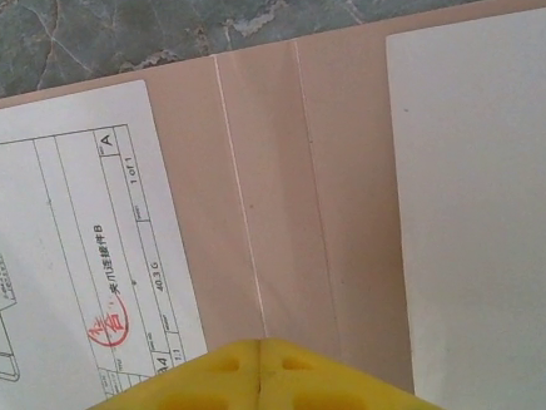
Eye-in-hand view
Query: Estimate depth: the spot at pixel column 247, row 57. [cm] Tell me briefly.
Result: Approximately 10.7 centimetres.
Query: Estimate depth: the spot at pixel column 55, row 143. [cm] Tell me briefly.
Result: Approximately 14.1 centimetres.
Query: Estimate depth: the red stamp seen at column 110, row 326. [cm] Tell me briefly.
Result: Approximately 15.3 centimetres.
